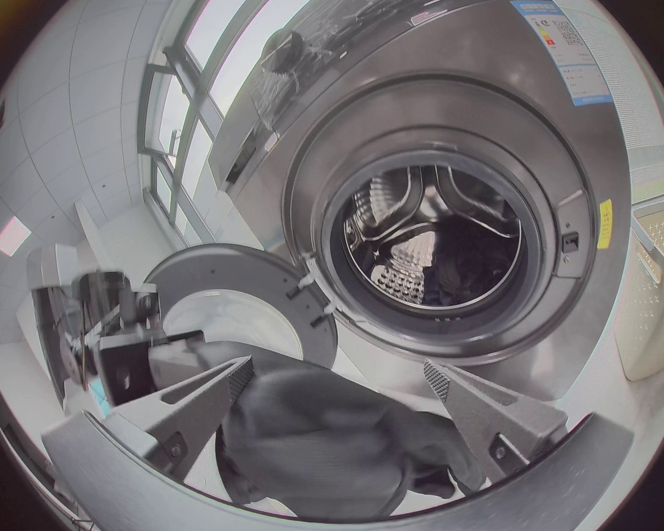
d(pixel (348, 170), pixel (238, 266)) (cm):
23
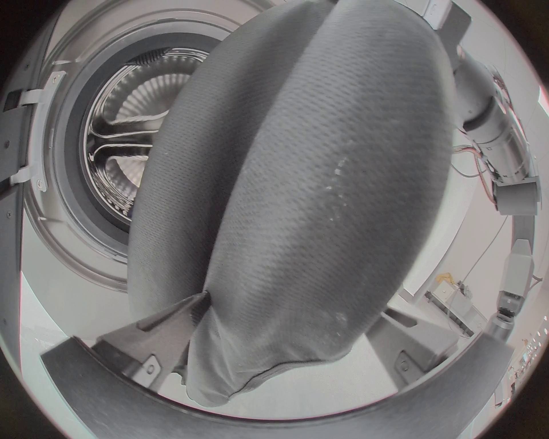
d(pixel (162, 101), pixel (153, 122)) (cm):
6
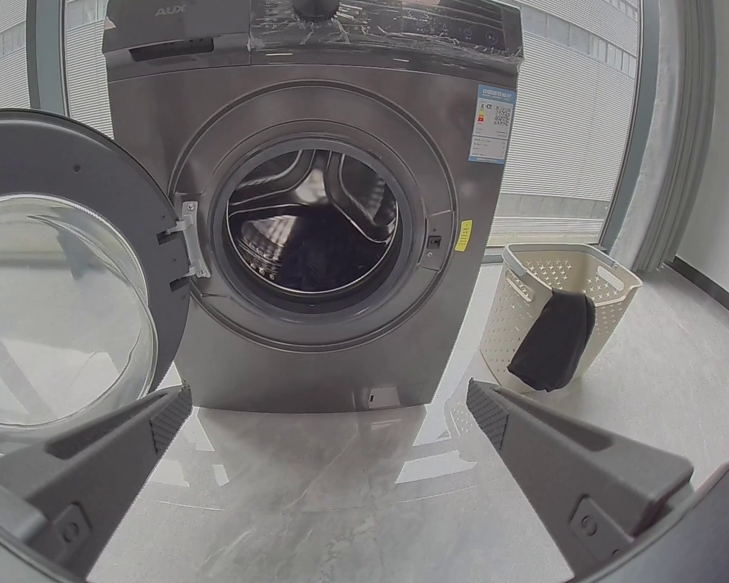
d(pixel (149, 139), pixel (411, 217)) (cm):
40
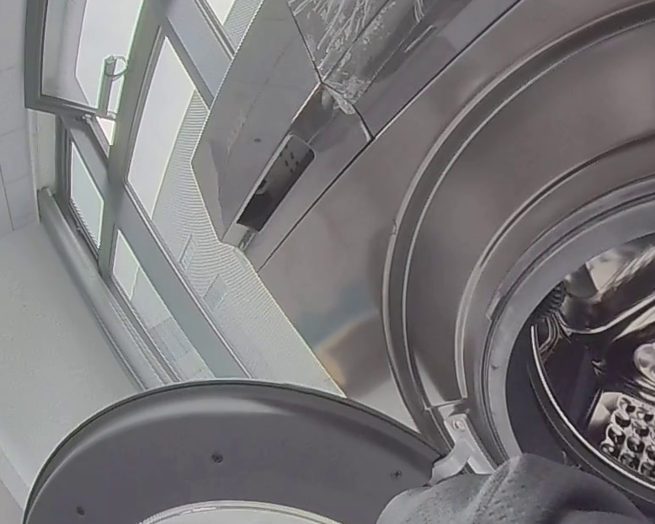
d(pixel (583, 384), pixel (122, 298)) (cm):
390
